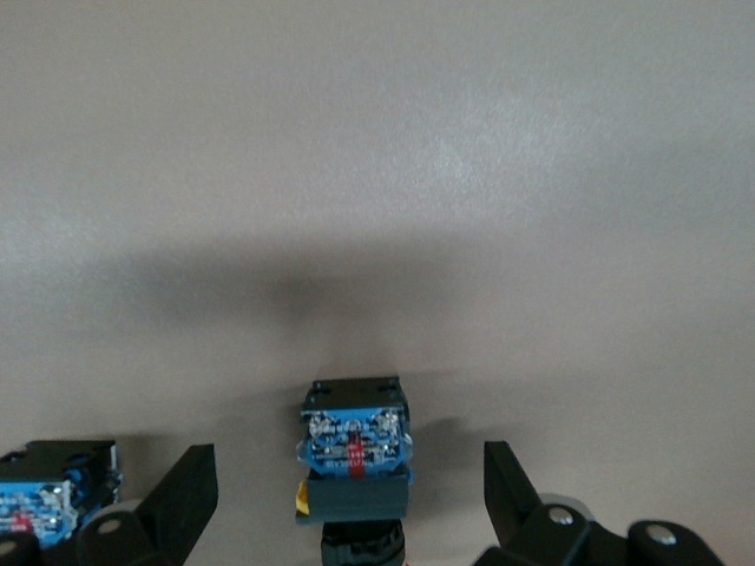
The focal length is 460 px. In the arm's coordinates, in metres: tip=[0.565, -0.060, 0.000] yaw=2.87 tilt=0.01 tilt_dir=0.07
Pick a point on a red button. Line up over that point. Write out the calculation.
Red button: at (355, 453)
Spot straight below the gripper: (350, 450)
Offset right in the image: about 0.003 m
Offset up in the image: about 0.007 m
Image right, in the arm's axes = (cos(yaw), sin(yaw)) = (cos(2.87), sin(2.87)) = (-0.963, 0.268)
Image up, in the arm's axes = (-sin(yaw), cos(yaw)) = (-0.268, -0.963)
Move = offset right * image right + offset up * image up = 0.003 * (-0.963, 0.268) + 0.007 * (-0.268, -0.963) = (-0.005, -0.006) m
Target = tip + move = (0.565, -0.060) + (-0.005, -0.006) = (0.560, -0.066) m
Distance to move = sqrt((-0.005)^2 + (-0.006)^2) = 0.008 m
Already lined up (within 0.02 m)? 0.008 < 0.02, so yes
